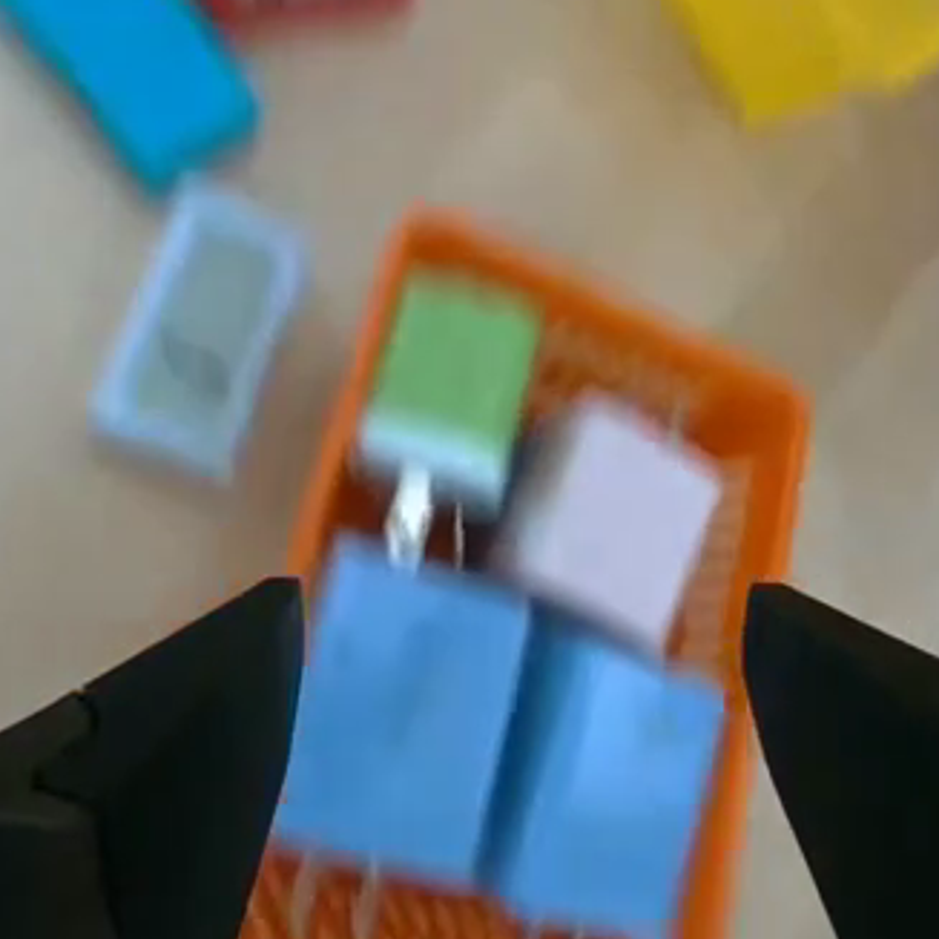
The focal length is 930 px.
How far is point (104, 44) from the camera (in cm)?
22.0
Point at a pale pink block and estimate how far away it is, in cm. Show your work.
Pixel: (618, 515)
Edge pixels: (569, 610), (662, 432)
Span in the image = √((662 - 569)² + (610 - 432)²) = 201 px
Actual span ≈ 4.6 cm
Distance = focal length × actual span / span in the image = 930 × 4.6 / 201 = 21.3 cm
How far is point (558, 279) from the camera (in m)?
0.205
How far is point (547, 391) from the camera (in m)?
0.232
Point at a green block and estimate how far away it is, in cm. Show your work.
Pixel: (452, 371)
Edge pixels: (427, 472), (484, 285)
Span in the image = √((484 - 427)² + (472 - 285)²) = 195 px
Actual span ≈ 4.1 cm
Distance = focal length × actual span / span in the image = 930 × 4.1 / 195 = 19.6 cm
